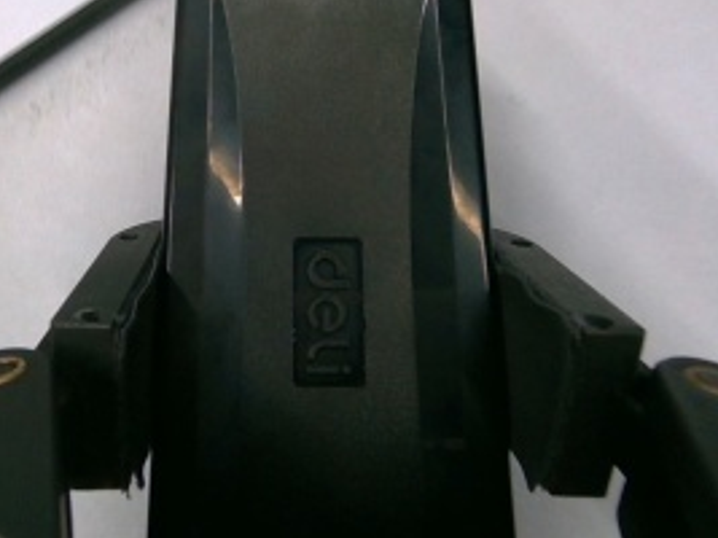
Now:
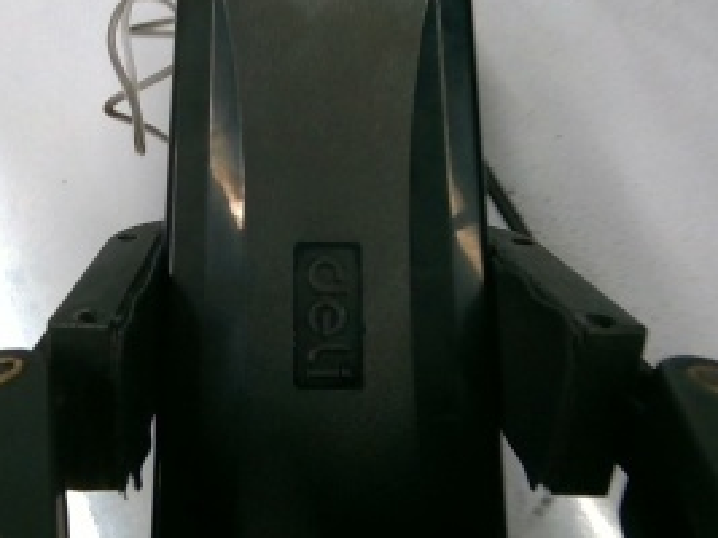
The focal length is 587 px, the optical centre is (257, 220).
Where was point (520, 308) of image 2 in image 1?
on the gripper
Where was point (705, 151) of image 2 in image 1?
out of view
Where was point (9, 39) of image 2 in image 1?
out of view
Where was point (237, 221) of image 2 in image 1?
moved
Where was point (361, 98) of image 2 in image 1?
moved
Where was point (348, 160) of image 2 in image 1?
moved
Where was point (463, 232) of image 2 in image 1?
moved
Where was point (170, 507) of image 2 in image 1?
on the gripper
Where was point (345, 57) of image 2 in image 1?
moved
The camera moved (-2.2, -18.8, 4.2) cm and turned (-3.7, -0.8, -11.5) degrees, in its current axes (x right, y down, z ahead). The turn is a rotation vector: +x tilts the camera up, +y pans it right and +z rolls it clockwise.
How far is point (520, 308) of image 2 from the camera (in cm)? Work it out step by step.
Match in image 1: it moves with the camera, so can't triangulate
Depth by eye ≈ 7.1 cm
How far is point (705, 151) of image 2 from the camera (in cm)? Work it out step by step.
Match in image 1: out of view, so can't triangulate
Depth by eye ≈ 12.7 cm
